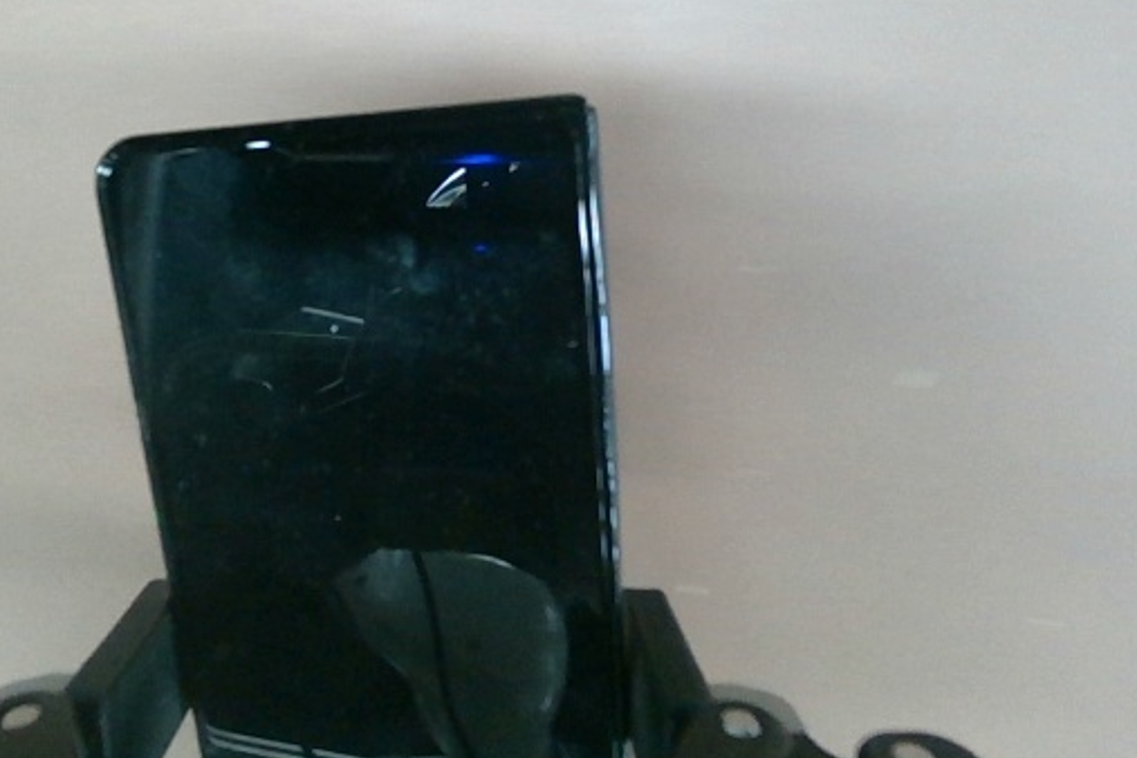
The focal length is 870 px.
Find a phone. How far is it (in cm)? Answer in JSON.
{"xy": [364, 297], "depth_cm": 11.7}
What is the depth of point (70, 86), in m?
0.243
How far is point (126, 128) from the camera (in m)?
0.245
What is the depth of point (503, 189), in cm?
11.0
